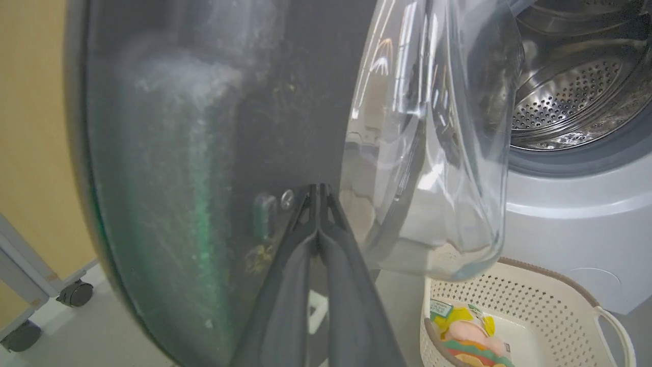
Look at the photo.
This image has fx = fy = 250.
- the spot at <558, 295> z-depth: 46.1 centimetres
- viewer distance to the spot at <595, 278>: 48.2 centimetres
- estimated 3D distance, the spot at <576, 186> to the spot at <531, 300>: 24.9 centimetres
